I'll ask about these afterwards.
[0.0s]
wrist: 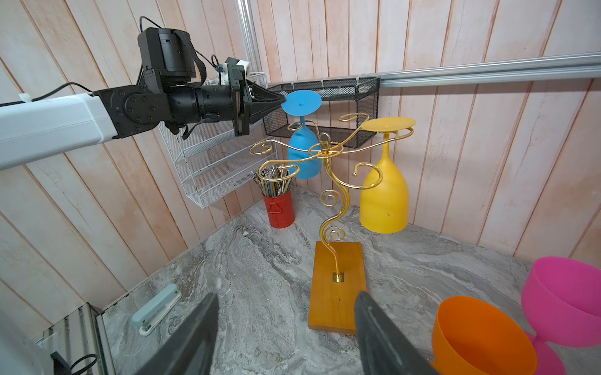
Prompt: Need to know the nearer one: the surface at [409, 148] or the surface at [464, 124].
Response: Pretty sure it's the surface at [464, 124].

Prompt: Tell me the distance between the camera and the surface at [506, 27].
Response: I'd estimate 0.374 metres.

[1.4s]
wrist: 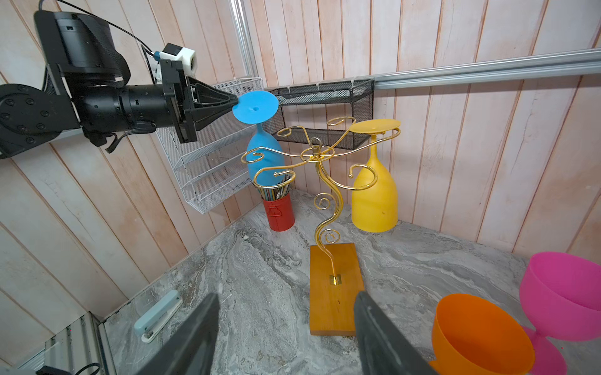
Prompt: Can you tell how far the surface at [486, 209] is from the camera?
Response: About 0.501 metres.

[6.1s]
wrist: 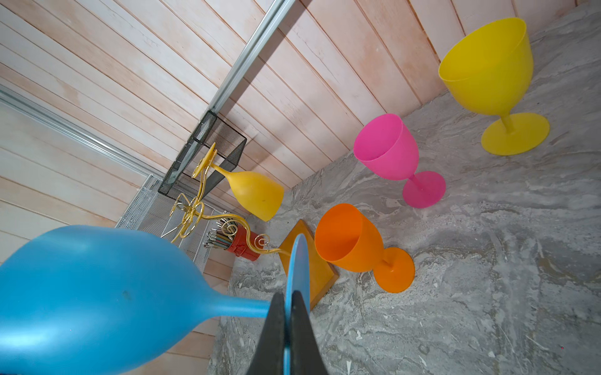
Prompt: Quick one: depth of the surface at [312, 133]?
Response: Close to 0.644 metres.

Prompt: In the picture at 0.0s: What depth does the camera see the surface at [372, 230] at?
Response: I'd say 0.365 metres.

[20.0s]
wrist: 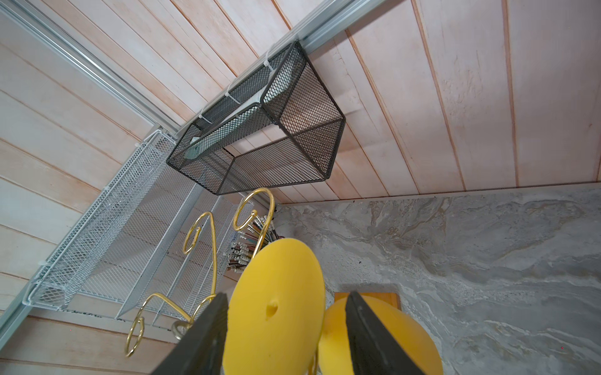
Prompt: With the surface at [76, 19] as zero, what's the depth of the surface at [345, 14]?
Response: -0.183 metres.

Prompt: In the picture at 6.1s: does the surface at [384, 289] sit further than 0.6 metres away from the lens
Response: no

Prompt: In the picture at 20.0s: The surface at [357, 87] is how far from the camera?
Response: 0.333 metres.

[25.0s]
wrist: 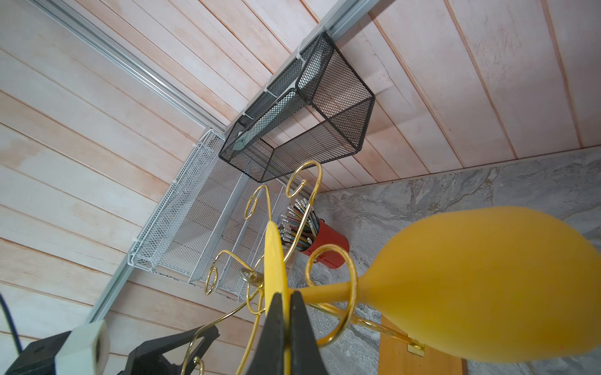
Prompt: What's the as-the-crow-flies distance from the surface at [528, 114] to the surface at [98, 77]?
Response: Roughly 0.887 metres in a straight line.

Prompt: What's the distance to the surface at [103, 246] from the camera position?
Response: Maybe 0.503 metres.

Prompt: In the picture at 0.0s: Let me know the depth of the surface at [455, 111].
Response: Around 0.468 metres.

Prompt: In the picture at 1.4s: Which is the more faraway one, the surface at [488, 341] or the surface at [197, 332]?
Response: Looks like the surface at [488, 341].

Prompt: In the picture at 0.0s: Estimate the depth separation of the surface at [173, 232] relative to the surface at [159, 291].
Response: by 0.195 metres

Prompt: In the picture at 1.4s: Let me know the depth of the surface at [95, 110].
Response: Around 0.265 metres.

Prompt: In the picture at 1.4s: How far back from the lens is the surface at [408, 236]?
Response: That's 0.576 metres.

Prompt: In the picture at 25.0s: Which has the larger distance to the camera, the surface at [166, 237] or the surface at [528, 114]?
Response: It's the surface at [166, 237].

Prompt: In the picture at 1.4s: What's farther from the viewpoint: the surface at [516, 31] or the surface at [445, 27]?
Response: That would be the surface at [445, 27].

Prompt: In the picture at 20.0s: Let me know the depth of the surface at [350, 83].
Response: Looks like 0.332 metres.

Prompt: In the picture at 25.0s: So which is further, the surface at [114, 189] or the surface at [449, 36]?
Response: It's the surface at [114, 189].

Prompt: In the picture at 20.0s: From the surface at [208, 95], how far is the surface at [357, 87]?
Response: Roughly 0.317 metres.

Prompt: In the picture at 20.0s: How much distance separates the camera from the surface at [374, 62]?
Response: It's roughly 0.296 metres from the lens.

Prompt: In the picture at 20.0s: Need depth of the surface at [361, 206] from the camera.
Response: I'd say 0.524 metres.

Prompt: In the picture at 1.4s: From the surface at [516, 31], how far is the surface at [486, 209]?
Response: About 0.343 metres apart.

